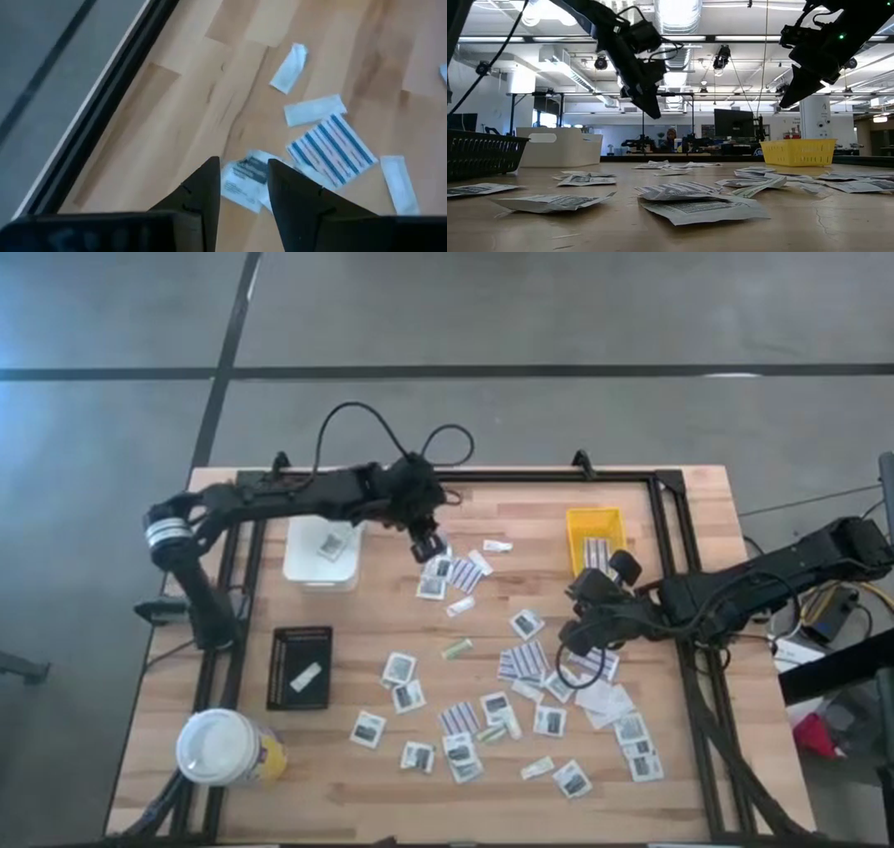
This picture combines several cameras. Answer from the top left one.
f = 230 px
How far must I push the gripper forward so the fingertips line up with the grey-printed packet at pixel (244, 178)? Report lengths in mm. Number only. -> 91
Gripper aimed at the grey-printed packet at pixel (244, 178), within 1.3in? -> No.
